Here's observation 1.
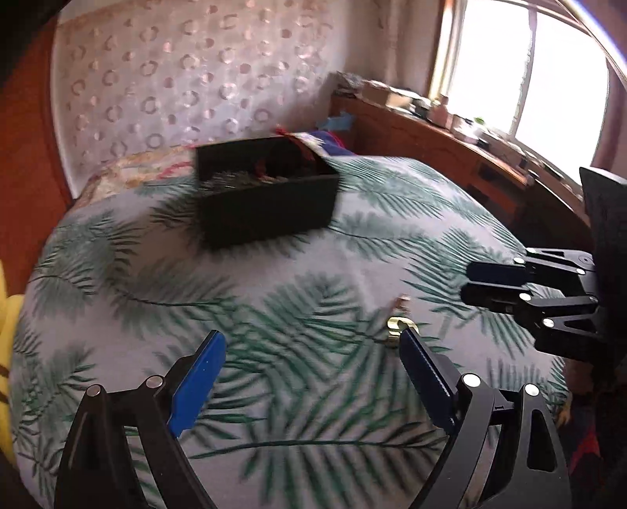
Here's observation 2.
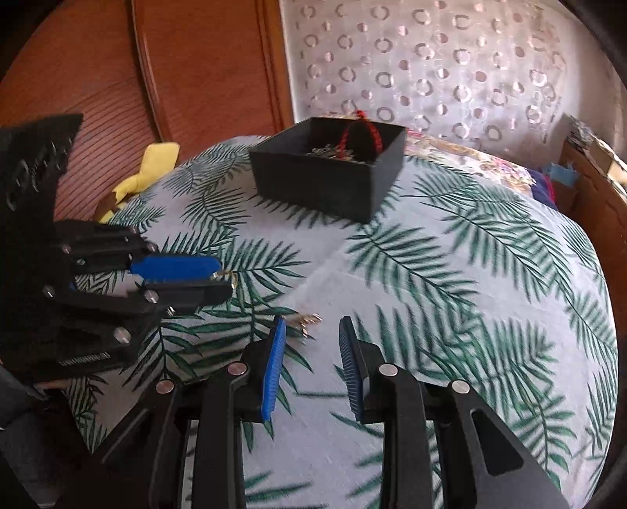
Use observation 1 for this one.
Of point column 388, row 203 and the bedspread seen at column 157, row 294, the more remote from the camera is point column 388, row 203.
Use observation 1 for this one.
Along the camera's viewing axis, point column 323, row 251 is 21 cm out.
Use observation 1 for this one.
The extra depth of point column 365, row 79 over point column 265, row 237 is 144 cm.
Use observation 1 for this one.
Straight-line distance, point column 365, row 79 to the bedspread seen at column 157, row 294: 235 cm.
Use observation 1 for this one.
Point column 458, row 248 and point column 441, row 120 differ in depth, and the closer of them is point column 458, row 248.
